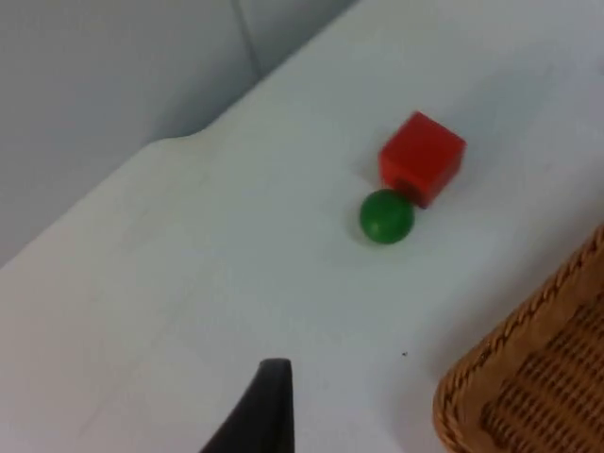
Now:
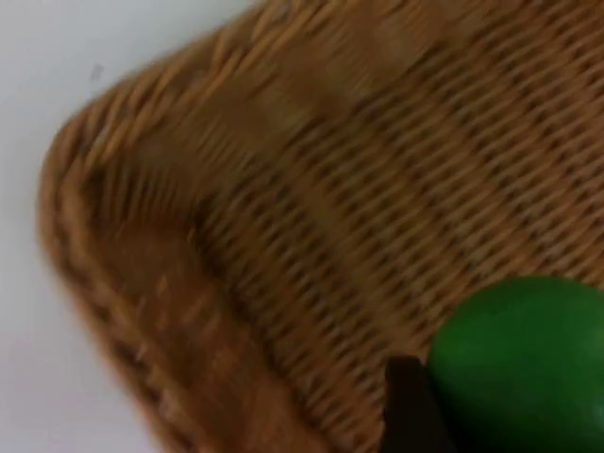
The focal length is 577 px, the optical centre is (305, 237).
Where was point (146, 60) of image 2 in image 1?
[427, 341]
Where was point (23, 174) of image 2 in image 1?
[381, 413]
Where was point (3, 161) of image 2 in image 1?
[369, 409]
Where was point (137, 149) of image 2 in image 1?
[465, 390]
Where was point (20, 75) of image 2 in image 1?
[367, 362]
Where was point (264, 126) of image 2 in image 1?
[507, 364]
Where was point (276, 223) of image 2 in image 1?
[526, 414]
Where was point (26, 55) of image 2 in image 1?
[368, 351]
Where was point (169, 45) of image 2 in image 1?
[437, 330]
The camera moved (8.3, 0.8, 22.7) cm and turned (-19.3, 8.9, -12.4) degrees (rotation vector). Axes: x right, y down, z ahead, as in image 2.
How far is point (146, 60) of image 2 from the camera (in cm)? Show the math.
Same point in image 1: (427, 341)
Lens distortion: small
Without the rotation = (427, 341) rotated by (19.3, -8.9, 12.4) degrees = (331, 159)
Disparity in x = 331 − 146 = 185 px
Pixels from centre = 331 − 305 = 26 px
Depth = (focal length × move right − pixels from centre × move ahead) / disparity = (577 × 8.3 − 26 × 22.7) / 185 = (4789.1 − 590.2) / 185 = 4198.9 / 185 = 22.7 cm
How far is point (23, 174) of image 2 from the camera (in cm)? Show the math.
Same point in image 1: (381, 413)
Lens distortion: small
Without the rotation = (381, 413) rotated by (19.3, -8.9, 12.4) degrees = (272, 216)
Disparity in x = 272 − 23 = 249 px
Pixels from centre = 272 − 305 = -33 px
Depth = (focal length × move right − pixels from centre × move ahead) / disparity = (577 × 8.3 − (-33) × 22.7) / 249 = (4789.1 − (-749.1)) / 249 = 5538.2 / 249 = 22.2 cm
